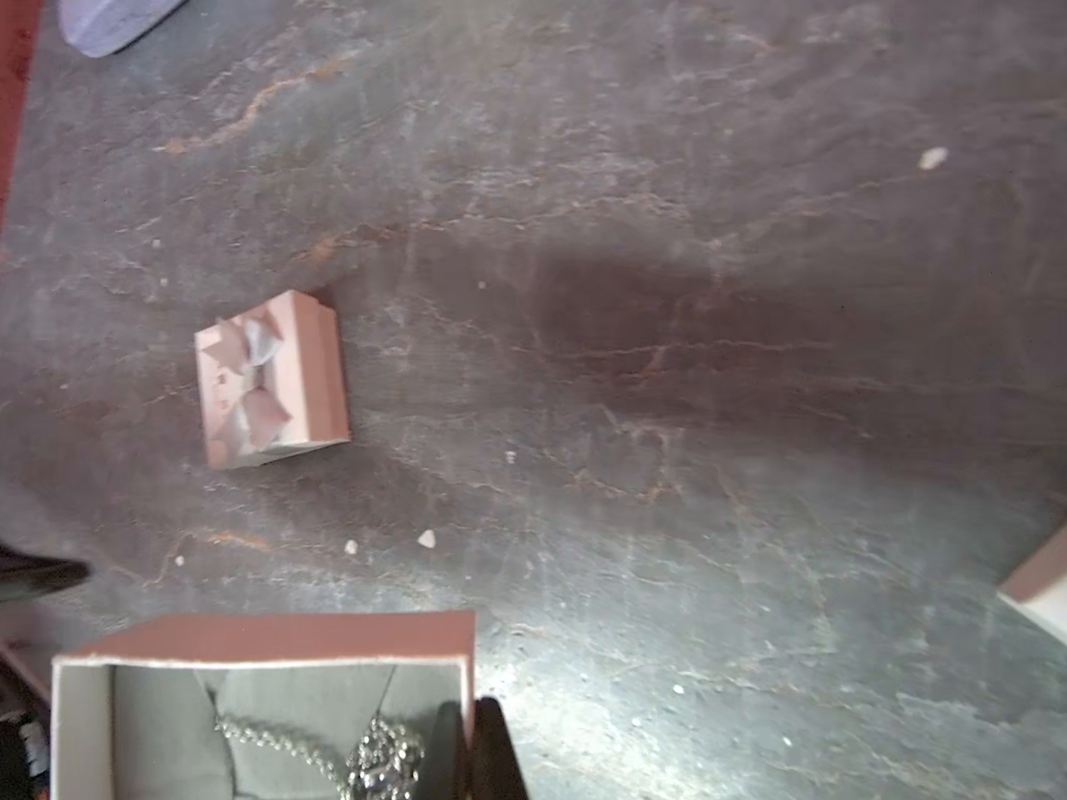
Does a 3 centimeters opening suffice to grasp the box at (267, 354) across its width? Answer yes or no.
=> no
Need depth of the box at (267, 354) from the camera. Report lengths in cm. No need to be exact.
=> 26 centimeters
